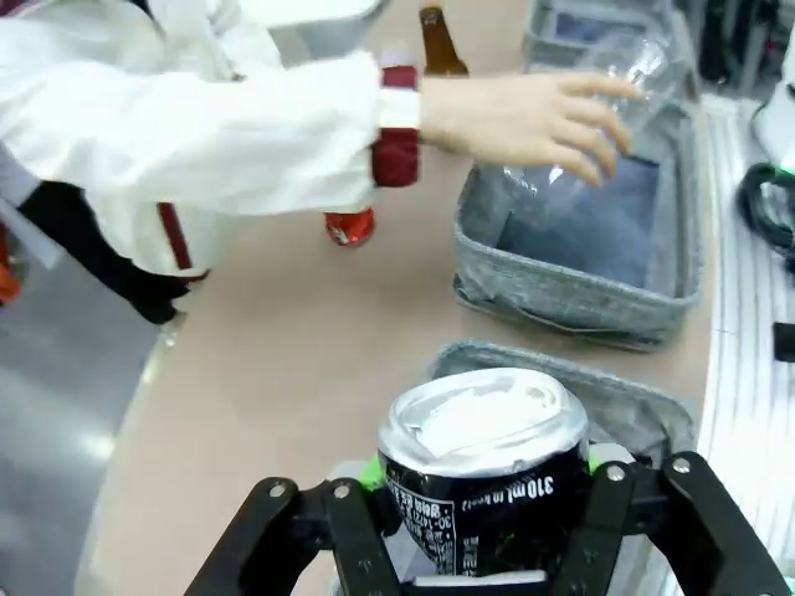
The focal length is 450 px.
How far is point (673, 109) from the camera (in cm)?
41.7
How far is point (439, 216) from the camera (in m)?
0.514
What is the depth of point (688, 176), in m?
0.378
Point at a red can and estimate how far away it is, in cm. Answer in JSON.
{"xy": [350, 226], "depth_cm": 50.4}
